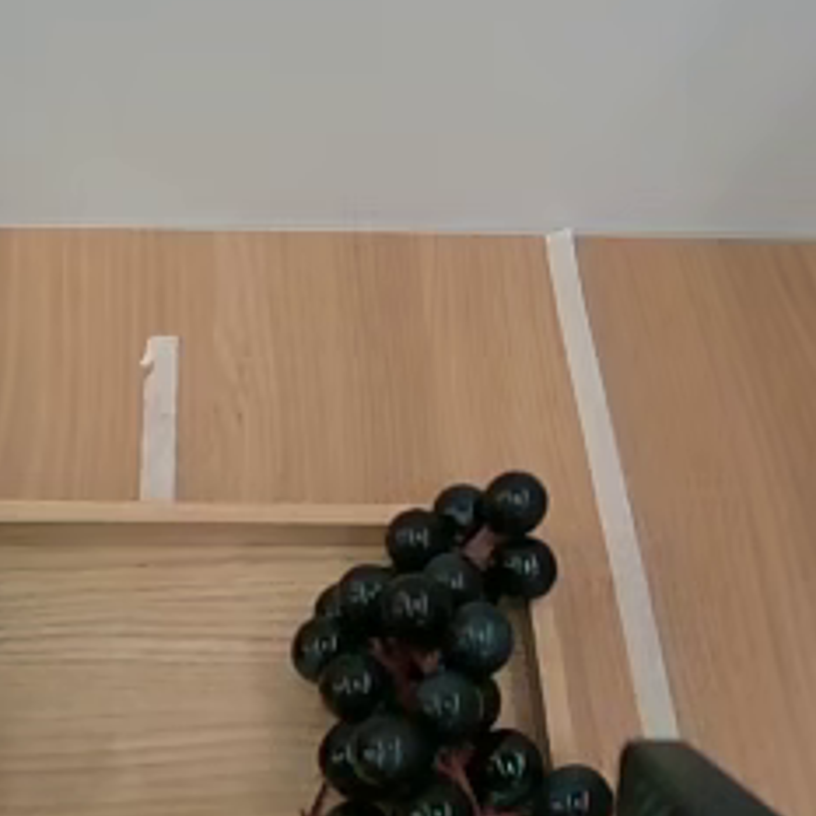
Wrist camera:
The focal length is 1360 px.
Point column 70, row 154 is 3.8 cm above the table.
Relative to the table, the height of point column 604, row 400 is 0.0 cm.
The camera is 40.1 cm above the table.
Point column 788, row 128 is 6.0 cm above the table.
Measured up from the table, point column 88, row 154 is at 3.8 cm.
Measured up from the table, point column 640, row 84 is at 8.0 cm.
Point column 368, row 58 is 8.8 cm above the table.
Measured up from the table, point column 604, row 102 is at 7.0 cm.
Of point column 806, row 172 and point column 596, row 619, point column 596, row 619 is lower.
